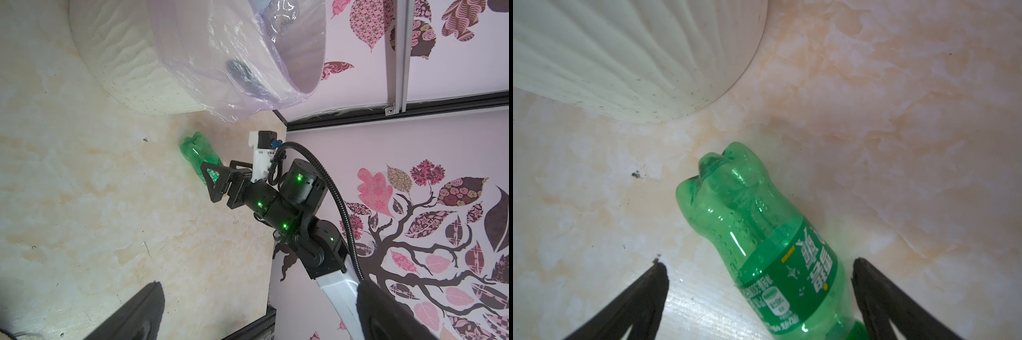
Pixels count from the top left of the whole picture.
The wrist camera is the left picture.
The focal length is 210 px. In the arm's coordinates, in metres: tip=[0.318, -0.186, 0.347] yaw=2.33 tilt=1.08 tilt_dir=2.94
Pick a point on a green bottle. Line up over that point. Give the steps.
Green bottle: pixel (197, 153)
Going straight down, the gripper lands at: (43, 227)
Error right in the picture ~ 0.217 m
Error up in the picture ~ 0.118 m
Picture right, in the arm's axes = (cos(yaw), sin(yaw)) = (cos(2.33), sin(2.33)) = (-0.688, 0.725)
Picture up, in the arm's axes = (-sin(yaw), cos(yaw)) = (-0.725, -0.688)
Move = error right * picture right + error up * picture up = 0.217 * (-0.688, 0.725) + 0.118 * (-0.725, -0.688) = (-0.235, 0.076) m
Target = tip + move = (0.318, -0.186) + (-0.235, 0.076) = (0.083, -0.110) m
Distance to move = sqrt((-0.235)**2 + 0.076**2) = 0.247 m
Already lined up (within 0.02 m)? 0.247 >= 0.02, so no
